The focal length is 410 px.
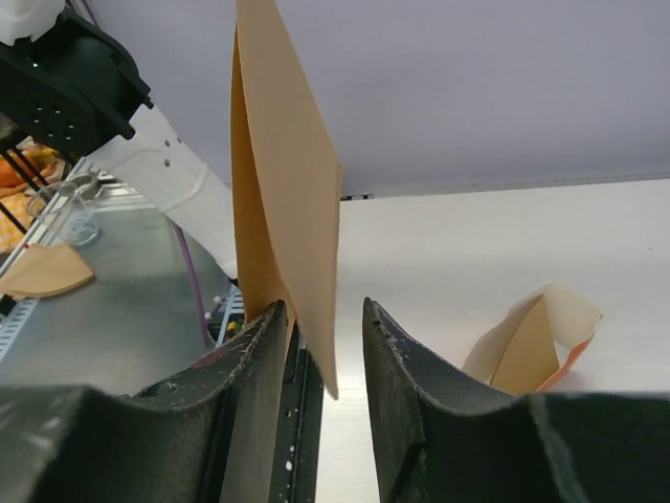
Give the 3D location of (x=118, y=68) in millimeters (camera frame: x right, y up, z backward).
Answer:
(-180, 155, -338)

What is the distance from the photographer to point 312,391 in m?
0.518

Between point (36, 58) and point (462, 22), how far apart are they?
0.514 metres

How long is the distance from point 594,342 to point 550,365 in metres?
0.083

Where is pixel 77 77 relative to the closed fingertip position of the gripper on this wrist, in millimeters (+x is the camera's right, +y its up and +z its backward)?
(-192, 156, -160)

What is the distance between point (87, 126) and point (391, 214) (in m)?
0.481

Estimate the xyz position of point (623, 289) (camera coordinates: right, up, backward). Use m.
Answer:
(0.385, -0.046, -0.541)

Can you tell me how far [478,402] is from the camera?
0.216 feet

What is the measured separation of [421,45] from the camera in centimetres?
59.6

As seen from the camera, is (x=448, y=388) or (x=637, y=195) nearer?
(x=448, y=388)

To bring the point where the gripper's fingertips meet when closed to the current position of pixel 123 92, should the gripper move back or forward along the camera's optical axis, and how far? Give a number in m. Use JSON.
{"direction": "forward", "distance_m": 0.195}

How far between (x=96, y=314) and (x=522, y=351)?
616 millimetres

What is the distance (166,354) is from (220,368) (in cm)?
55.1

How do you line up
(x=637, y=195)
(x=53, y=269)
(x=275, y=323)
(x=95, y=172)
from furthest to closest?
(x=95, y=172)
(x=53, y=269)
(x=637, y=195)
(x=275, y=323)

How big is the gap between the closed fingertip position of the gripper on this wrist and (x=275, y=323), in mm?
29

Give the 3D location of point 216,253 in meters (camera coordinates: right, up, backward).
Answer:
(-0.130, 0.002, -0.450)

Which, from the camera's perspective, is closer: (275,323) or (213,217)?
(275,323)

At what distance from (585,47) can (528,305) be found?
1.363ft

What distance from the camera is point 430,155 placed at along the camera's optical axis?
73.8 centimetres

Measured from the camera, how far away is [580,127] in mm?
677

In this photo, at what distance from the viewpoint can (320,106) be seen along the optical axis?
68.0 centimetres

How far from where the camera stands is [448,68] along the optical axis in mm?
619

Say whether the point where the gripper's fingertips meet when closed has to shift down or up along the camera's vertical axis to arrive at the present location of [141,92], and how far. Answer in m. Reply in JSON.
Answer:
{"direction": "up", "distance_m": 0.162}

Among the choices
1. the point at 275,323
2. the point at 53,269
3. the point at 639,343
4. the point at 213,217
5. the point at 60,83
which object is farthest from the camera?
the point at 53,269

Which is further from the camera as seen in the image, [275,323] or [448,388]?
[275,323]

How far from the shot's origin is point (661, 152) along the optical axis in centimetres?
70.2

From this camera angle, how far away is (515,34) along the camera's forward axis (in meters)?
0.575
